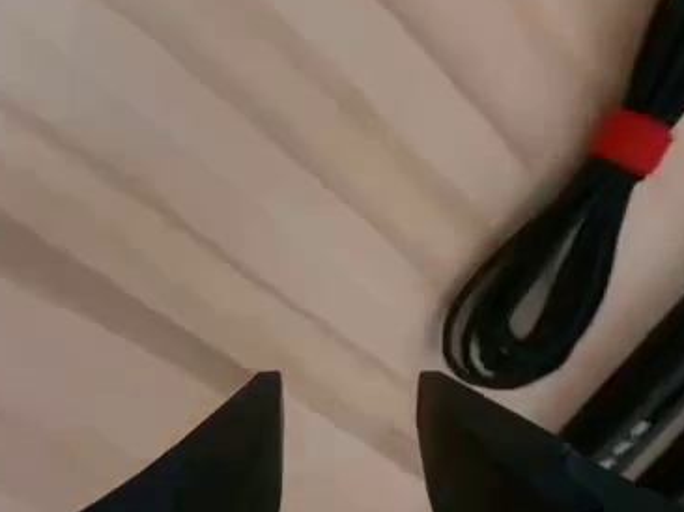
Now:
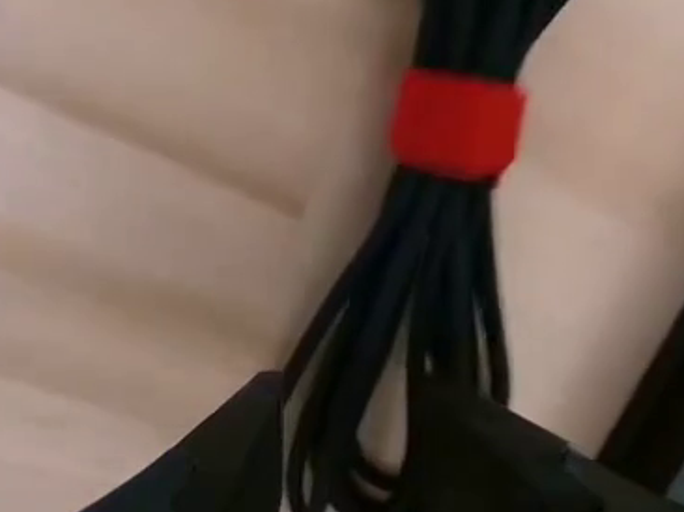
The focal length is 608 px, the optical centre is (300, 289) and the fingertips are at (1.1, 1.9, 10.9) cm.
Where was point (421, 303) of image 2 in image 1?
[584, 232]
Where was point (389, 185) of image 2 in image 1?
[578, 172]
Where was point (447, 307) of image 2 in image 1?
[597, 239]
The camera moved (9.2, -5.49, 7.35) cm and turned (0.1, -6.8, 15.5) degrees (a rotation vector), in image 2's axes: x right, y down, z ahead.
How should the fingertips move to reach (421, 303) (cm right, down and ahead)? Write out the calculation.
Same point in image 1: (584, 232)
Lens distortion: small
Corrected for the turn = (584, 232) rotated by (-0.1, 6.8, -15.5) degrees = (649, 141)
Parallax in x = 649 - 421 = 228 px
Pixels from centre = 649 - 300 = 349 px
Depth = (focal length * move right - pixels from centre * move ahead) / parallax = (608 * 9.2 - 349 * 7.35) / 228 = (5593.6 - 2565.15) / 228 = 3028.45 / 228 = 13.3 cm
Right of the camera = (x - centre x) * depth / focal length = (421 - 300) * 13.3 / 608 = 2.6 cm
Down from the camera = (y - centre y) * depth / focal length = (303 - 289) * 13.3 / 608 = 0.3 cm
From the fingertips = (right, down, depth) - fingertips = (2.6, 0.3, 13.3) - (1.1, 1.9, 10.9) = (1.5, -1.6, 2.4) cm
Would closing now pinch that exact spot? no
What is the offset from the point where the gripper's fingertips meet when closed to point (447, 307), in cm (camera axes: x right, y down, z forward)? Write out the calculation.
Same point in image 1: (597, 239)
Lens distortion: small
Corrected for the turn = (597, 239) rotated by (-0.1, 6.8, -15.5) degrees = (665, 144)
Parallax in x = 665 - 447 = 218 px
Pixels from centre = 665 - 300 = 365 px
Depth = (focal length * move right - pixels from centre * move ahead) / parallax = (608 * 9.2 - 365 * 7.35) / 218 = (5593.6 - 2682.75) / 218 = 2910.85 / 218 = 13.4 cm
Right of the camera = (x - centre x) * depth / focal length = (447 - 300) * 13.4 / 608 = 3.2 cm
Down from the camera = (y - centre y) * depth / focal length = (307 - 289) * 13.4 / 608 = 0.4 cm
From the fingertips = (right, down, depth) - fingertips = (3.2, 0.4, 13.4) - (1.1, 1.9, 10.9) = (2.1, -1.5, 2.5) cm
Would closing now pinch that exact spot? no
